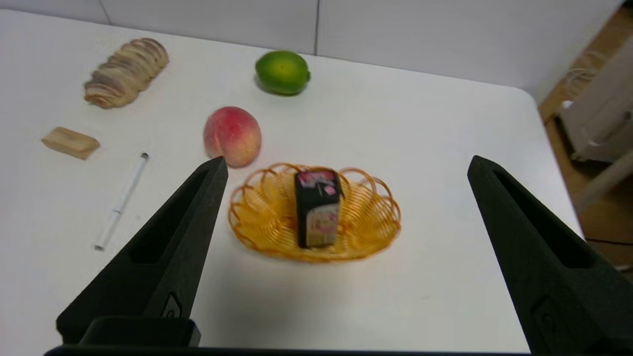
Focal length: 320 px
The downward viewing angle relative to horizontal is 54 degrees.
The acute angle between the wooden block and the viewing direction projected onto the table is 75 degrees.
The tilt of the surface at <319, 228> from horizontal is 78 degrees.
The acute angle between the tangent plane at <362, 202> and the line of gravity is 40 degrees.
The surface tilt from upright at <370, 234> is 53 degrees.
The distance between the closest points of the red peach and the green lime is 11 cm.
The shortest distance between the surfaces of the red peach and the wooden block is 16 cm.
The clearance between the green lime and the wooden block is 24 cm.
